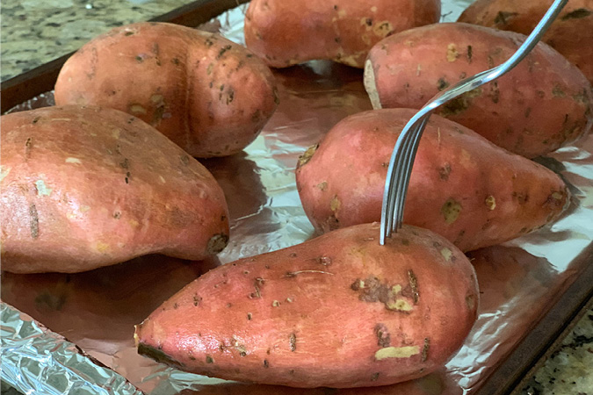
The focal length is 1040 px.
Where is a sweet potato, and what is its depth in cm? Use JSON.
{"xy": [322, 313], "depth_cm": 41.8}
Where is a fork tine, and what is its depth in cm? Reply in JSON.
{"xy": [397, 175], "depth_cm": 43.4}
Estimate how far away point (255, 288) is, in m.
0.43
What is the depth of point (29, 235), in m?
0.47
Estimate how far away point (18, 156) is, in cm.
47.7
